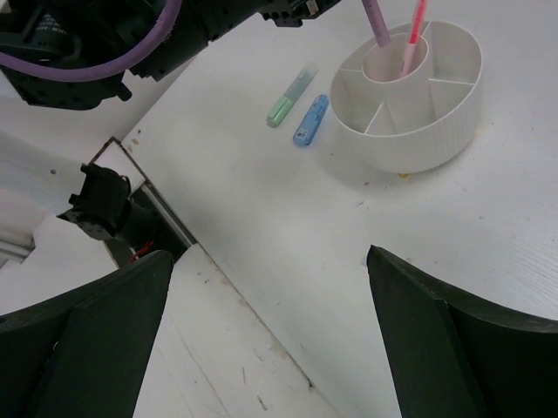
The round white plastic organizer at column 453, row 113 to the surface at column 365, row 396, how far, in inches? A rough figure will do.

Roughly 11 inches.

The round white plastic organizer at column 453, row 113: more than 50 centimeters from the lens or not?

No

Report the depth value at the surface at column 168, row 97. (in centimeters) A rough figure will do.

About 72 centimeters.

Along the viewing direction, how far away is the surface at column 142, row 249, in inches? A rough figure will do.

Its depth is about 21 inches.

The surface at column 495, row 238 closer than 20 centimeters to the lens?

No

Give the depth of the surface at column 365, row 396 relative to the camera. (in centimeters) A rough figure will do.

Its depth is about 32 centimeters.

